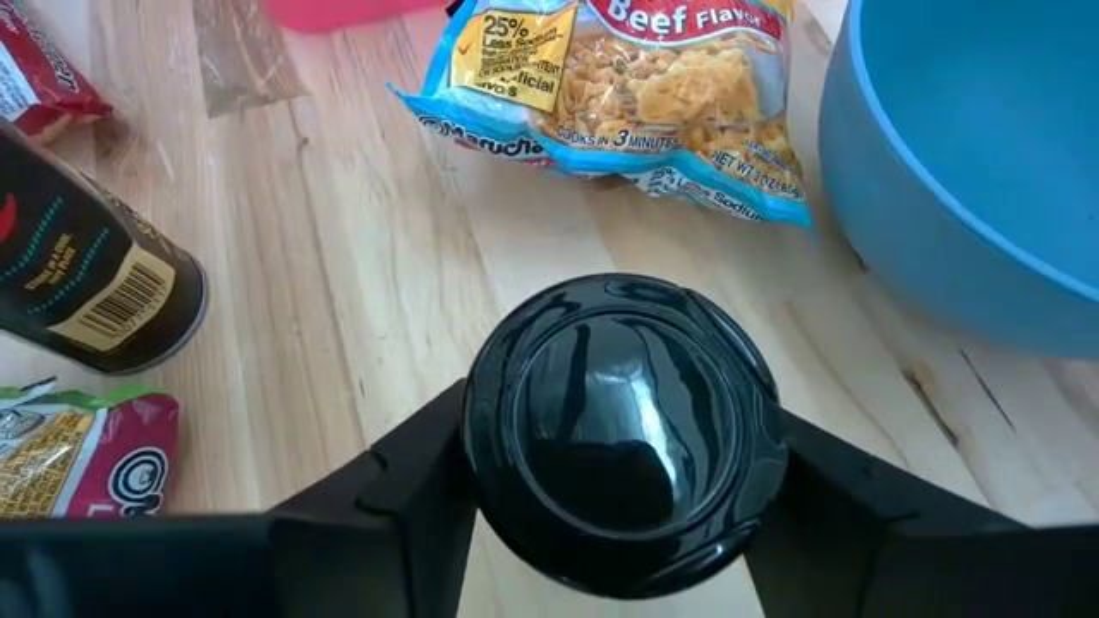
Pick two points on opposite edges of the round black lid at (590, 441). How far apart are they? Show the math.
True span: about 4.2 cm
Opposite edges: (469, 463), (773, 409)
Span in the image = sqrt((773 - 469)^2 + (463 - 409)^2) = 309 px
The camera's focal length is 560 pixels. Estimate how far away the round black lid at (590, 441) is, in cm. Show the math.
Depth = focal length * true span / span in the image = 560 * 4.2 / 309 = 7.6 cm
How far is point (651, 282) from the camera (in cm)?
8.5
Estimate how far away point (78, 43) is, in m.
0.241
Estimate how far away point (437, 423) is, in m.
0.084
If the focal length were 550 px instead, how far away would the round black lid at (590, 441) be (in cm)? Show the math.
Depth = focal length * true span / span in the image = 550 * 4.2 / 309 = 7.5 cm
